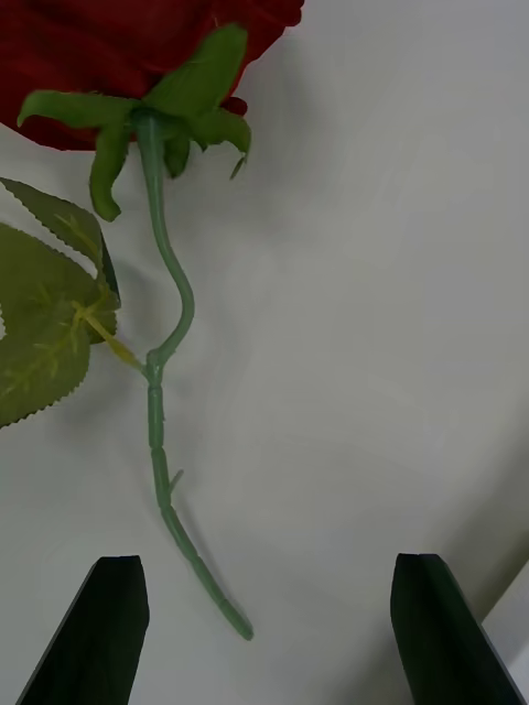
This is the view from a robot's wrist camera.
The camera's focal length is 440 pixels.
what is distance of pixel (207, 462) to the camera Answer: I'd say 204 millimeters.
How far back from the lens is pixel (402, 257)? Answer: Close to 181 millimeters.
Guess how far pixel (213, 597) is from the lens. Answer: 222 millimeters from the camera.
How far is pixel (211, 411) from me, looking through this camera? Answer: Depth: 198 millimeters.
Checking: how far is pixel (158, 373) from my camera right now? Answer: Approximately 192 millimeters.
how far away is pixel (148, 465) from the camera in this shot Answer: Around 205 millimeters.
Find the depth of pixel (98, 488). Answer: Maybe 208 millimeters.
